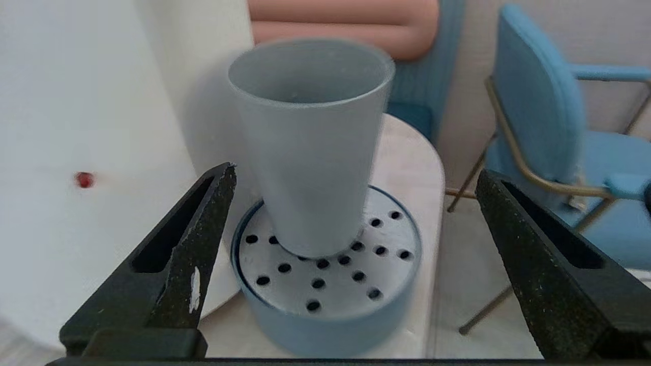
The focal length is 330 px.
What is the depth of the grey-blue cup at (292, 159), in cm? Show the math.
Actual span ≈ 12.2 cm
Edge pixels: (276, 236), (318, 38)
Apparent span = √((318 − 276)² + (236 − 38)²) = 202 px
Distance from the camera = focal length × actual span ÷ apparent span = 330 × 12.2 ÷ 202 = 19.9 cm
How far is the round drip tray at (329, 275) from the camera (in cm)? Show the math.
Actual span ≈ 11.0 cm
Edge pixels: (242, 288), (419, 263)
Apparent span = √((419 − 242)² + (288 − 263)²) = 179 px
Distance from the camera = focal length × actual span ÷ apparent span = 330 × 11.0 ÷ 179 = 20.3 cm
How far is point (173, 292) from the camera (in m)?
0.08
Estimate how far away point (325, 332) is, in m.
0.19
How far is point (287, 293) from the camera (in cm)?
19.4
